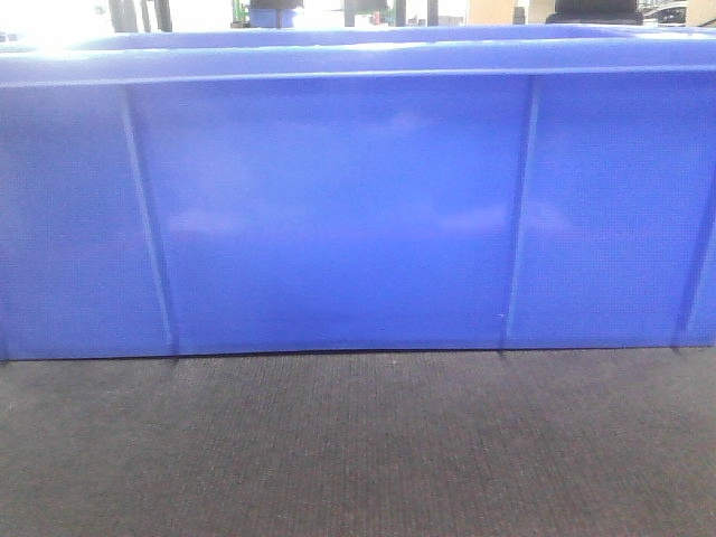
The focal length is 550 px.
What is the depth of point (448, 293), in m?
0.31
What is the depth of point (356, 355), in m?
0.33
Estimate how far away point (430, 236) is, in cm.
29.4
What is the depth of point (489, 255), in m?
0.30
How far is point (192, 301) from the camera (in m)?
0.31
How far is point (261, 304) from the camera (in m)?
0.31
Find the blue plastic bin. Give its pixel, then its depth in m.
(232, 190), 0.283 m
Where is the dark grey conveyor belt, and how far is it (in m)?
(604, 442), 0.258 m
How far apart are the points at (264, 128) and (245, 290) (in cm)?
9.1
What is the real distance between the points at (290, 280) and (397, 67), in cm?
12.7
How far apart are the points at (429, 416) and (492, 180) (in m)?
0.12
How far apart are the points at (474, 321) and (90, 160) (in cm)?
22.5
